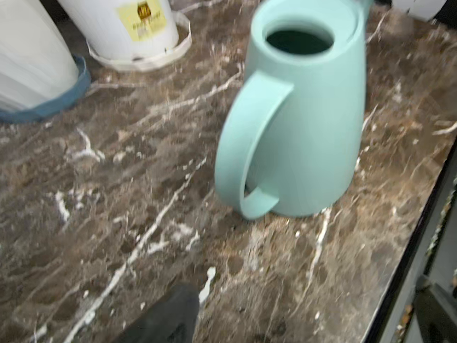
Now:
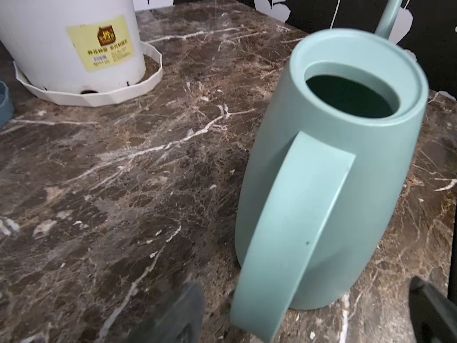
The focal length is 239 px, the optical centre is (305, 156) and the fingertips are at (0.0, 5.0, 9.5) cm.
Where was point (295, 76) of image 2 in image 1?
[254, 33]
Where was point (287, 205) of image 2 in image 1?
[238, 118]
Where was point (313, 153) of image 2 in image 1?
[263, 88]
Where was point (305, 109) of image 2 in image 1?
[258, 54]
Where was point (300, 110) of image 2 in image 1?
[256, 55]
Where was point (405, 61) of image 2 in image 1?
[350, 6]
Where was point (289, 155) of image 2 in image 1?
[247, 90]
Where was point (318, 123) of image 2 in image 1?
[267, 63]
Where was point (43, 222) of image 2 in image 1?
[118, 153]
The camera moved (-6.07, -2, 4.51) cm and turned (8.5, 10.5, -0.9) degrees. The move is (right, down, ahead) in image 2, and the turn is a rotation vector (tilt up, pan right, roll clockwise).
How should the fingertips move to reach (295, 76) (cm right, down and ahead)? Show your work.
Match in image 1: (254, 33)
Lens distortion: small
With the camera's turn undone = (254, 33) rotated by (-8.5, -10.5, 0.9) degrees = (212, 69)
Disparity in x = 212 − 295 = -83 px
Pixels from centre = 212 − 305 = -93 px
Depth = (focal length × move right − pixels from centre × move ahead) ÷ disparity = (239 × (-6.07) − (-93) × 4.51) ÷ (-83) = (-1450.73 − (-419.43)) ÷ (-83) = -1031.3 ÷ (-83) = 12.4 cm
Right of the camera ≈ -0.5 cm
Down from the camera ≈ -3.9 cm
From the fingertips = (right, down, depth) − fingertips = (-0.5, -3.9, 12.4) − (0.0, 5.0, 9.5) = (-0.5, -8.9, 2.9) cm
Between the fingers? no
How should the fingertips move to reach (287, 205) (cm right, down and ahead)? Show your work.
Match in image 1: (238, 118)
Lens distortion: small
With the camera's turn undone = (238, 118) rotated by (-8.5, -10.5, 0.9) degrees = (189, 151)
Disparity in x = 189 − 287 = -98 px
Pixels from centre = 189 − 305 = -116 px
Depth = (focal length × move right − pixels from centre × move ahead) ÷ disparity = (239 × (-6.07) − (-116) × 4.51) ÷ (-98) = (-1450.73 − (-523.16)) ÷ (-98) = -927.57 ÷ (-98) = 9.5 cm
Right of the camera = (x − centre x) × depth ÷ focal length = (287 − 305) × 9.5 ÷ 239 = -0.7 cm
Down from the camera = (y − centre y) × depth ÷ focal length = (205 − 156) × 9.5 ÷ 239 = 1.9 cm
From the fingertips = (right, down, depth) − fingertips = (-0.7, 1.9, 9.5) − (0.0, 5.0, 9.5) = (-0.7, -3.1, 0.0) cm
Between the fingers? no
